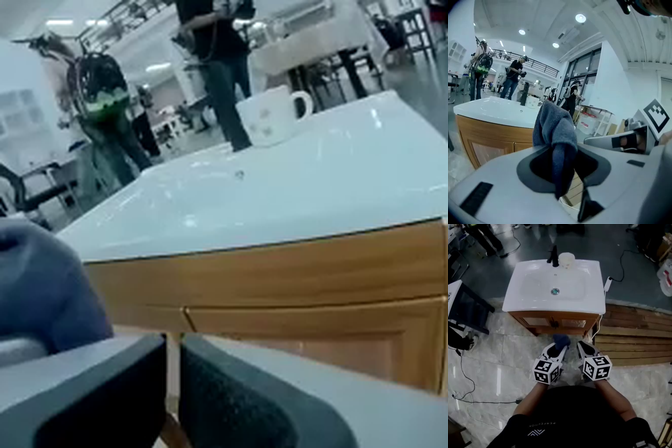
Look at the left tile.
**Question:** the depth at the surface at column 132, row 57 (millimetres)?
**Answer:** approximately 5409 mm

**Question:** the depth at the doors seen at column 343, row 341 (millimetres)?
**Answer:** approximately 319 mm

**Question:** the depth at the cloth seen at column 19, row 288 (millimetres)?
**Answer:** approximately 110 mm

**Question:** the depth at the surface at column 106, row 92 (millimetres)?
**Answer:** approximately 1663 mm

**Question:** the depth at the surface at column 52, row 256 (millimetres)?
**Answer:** approximately 121 mm

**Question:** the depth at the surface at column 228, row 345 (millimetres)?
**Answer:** approximately 100 mm

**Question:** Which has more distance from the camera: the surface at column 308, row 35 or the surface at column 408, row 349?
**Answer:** the surface at column 308, row 35

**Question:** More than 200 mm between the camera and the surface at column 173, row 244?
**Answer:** yep

